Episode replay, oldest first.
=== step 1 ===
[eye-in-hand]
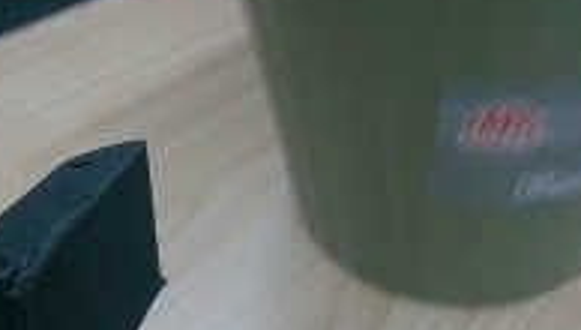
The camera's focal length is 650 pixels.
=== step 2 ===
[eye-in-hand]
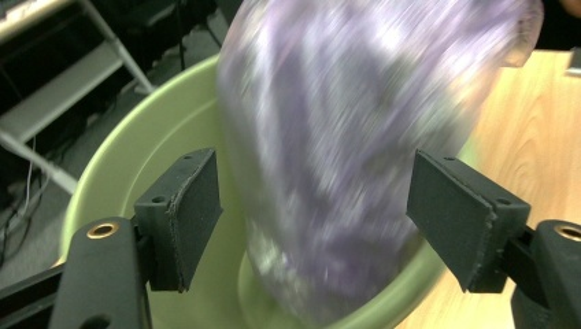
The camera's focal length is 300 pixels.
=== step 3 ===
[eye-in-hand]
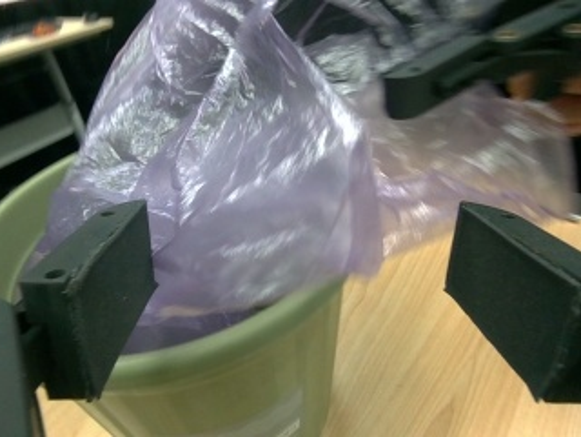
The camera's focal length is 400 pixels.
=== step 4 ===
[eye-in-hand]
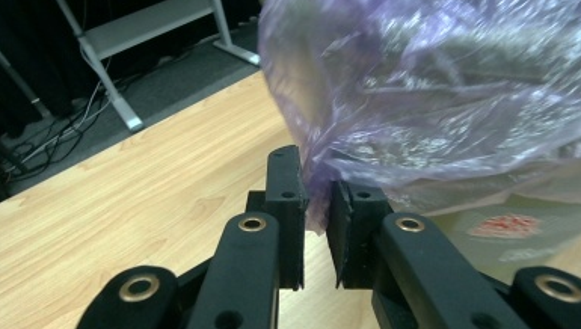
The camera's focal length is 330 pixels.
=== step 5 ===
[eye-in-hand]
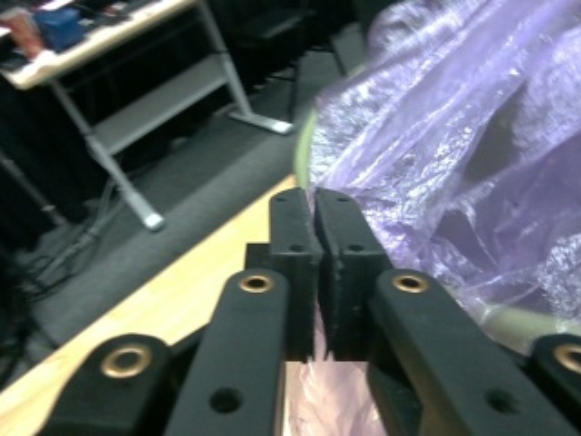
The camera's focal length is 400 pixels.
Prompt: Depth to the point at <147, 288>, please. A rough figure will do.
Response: 18 in

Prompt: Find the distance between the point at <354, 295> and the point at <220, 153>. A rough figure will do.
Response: 77 in

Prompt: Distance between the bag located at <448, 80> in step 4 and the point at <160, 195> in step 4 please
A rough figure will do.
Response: 12 in

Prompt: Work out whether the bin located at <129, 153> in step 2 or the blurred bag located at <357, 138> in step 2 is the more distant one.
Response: The bin

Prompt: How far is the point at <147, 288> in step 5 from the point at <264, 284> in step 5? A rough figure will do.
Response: 16 in

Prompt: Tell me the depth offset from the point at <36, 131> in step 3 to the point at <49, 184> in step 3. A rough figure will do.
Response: -61 in

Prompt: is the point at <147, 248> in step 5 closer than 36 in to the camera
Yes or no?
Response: No

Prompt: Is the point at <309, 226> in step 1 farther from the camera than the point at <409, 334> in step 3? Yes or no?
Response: No

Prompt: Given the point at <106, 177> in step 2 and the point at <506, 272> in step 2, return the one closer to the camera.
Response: The point at <506, 272> in step 2

